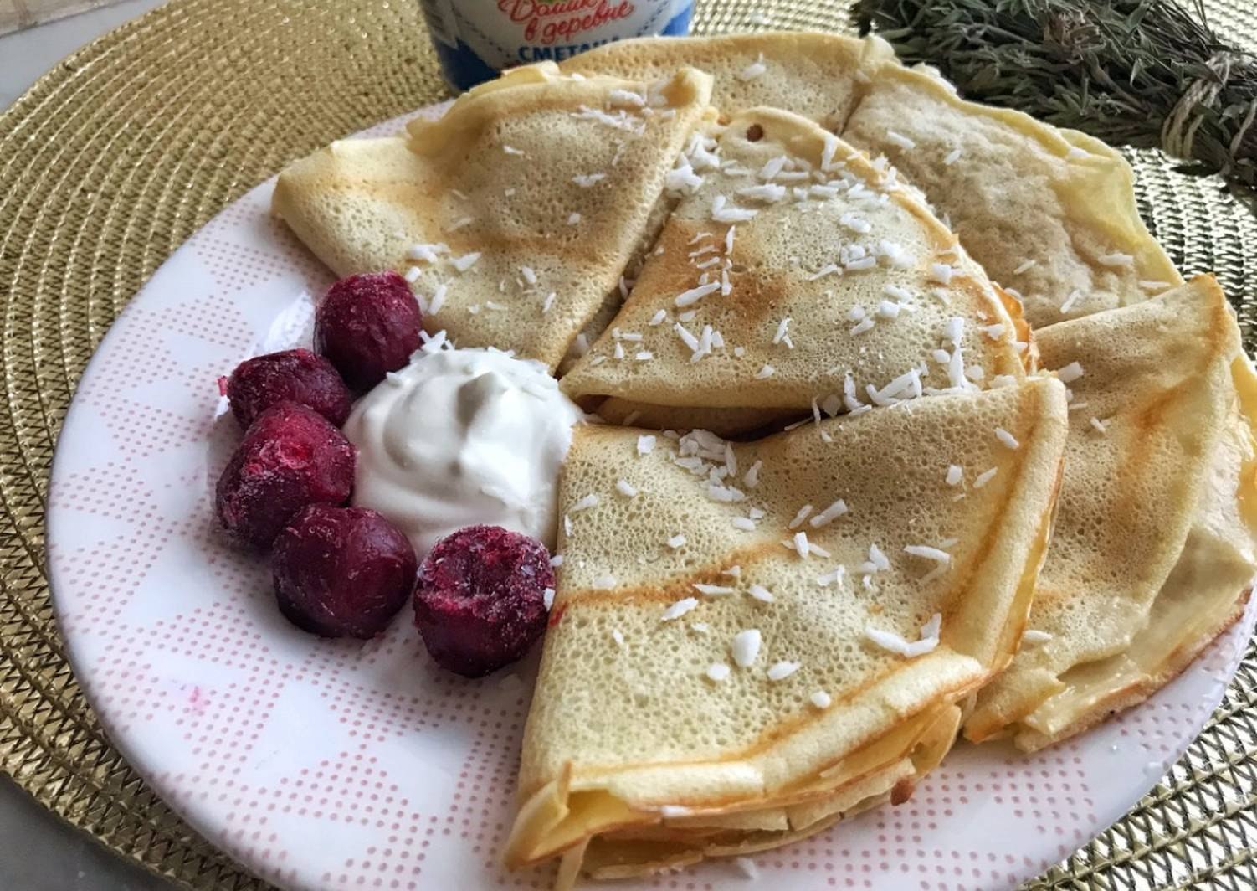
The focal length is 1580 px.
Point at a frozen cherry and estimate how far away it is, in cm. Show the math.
Pixel: (482, 598)
Opposite edges: (448, 667), (515, 533)
Span in the image = √((515 - 448)² + (667 - 533)²) = 150 px
Real span ≈ 2.2 cm
Distance from the camera = focal length · real span / span in the image = 1580 · 2.2 / 150 = 23.2 cm
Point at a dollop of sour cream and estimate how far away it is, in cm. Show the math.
Pixel: (463, 445)
Opposite edges: (360, 455), (571, 433)
Span in the image = √((571 - 360)² + (455 - 433)²) = 212 px
Real span ≈ 3.5 cm
Distance from the camera = focal length · real span / span in the image = 1580 · 3.5 / 212 = 26.1 cm
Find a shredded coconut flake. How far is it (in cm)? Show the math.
Pixel: (904, 645)
Opposite edges: (866, 637), (938, 636)
Span in the image = √((938 - 866)² + (637 - 636)²) = 72 px
Real span ≈ 1.0 cm
Distance from the camera = focal length · real span / span in the image = 1580 · 1.0 / 72 = 21.9 cm
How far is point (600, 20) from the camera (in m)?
0.33
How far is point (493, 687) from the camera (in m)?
0.24
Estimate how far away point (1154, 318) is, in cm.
25.1
